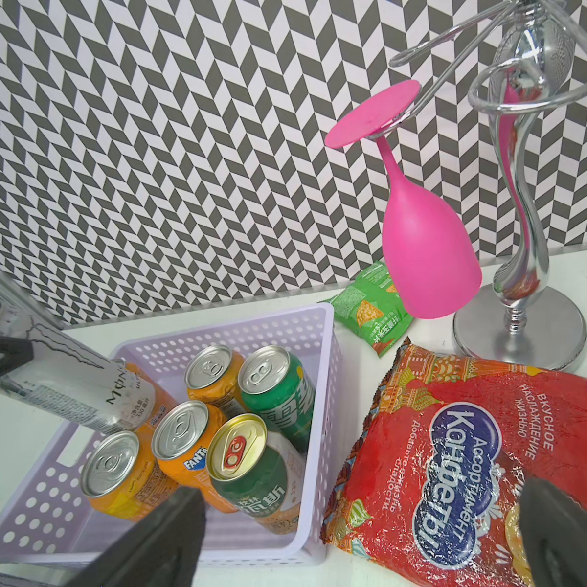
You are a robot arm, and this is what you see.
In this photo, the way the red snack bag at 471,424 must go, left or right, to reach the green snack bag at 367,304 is left.
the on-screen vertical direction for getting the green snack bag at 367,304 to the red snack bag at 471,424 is down
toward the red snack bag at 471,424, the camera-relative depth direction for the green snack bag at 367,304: closer
